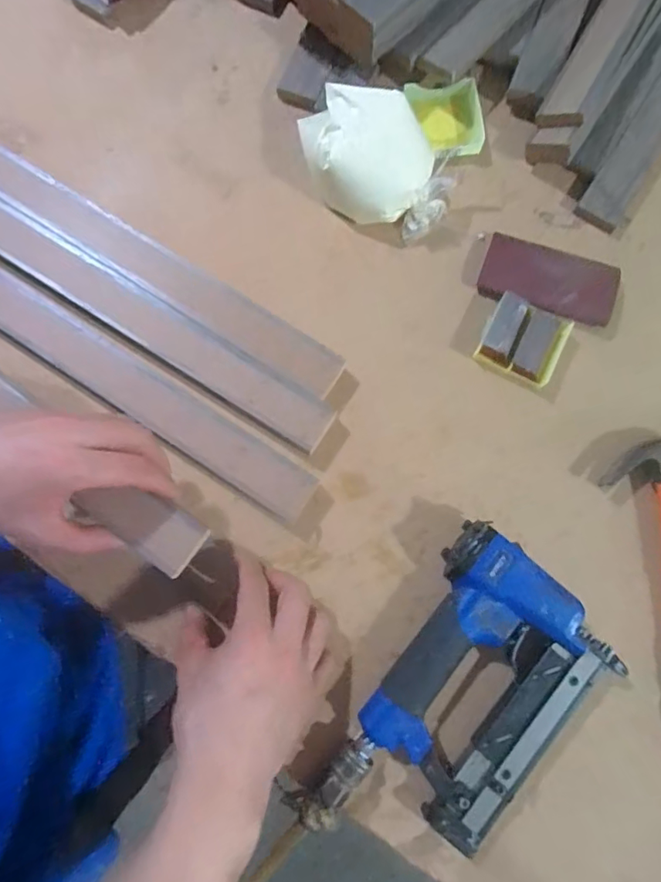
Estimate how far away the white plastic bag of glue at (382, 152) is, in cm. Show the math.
Opposite edges: (401, 92), (402, 238)
Actual span ~ 12.6 cm
Span in the image = sqrt((402 - 401)**2 + (238 - 92)**2) = 146 px
Focal length ~ 510 px
Distance = focal length * actual span / span in the image = 510 * 12.6 / 146 = 44.0 cm
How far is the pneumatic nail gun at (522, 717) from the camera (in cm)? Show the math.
Opposite edges: (585, 616), (423, 810)
Actual span ~ 18.6 cm
Span in the image = sqrt((585 - 423)**2 + (810 - 616)**2) = 253 px
Distance = focal length * actual span / span in the image = 510 * 18.6 / 253 = 37.5 cm
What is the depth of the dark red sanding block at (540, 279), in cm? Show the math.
Opposite edges: (483, 262), (616, 300)
Actual span ~ 12.0 cm
Span in the image = sqrt((616 - 483)**2 + (300 - 262)**2) = 138 px
Distance = focal length * actual span / span in the image = 510 * 12.0 / 138 = 44.3 cm
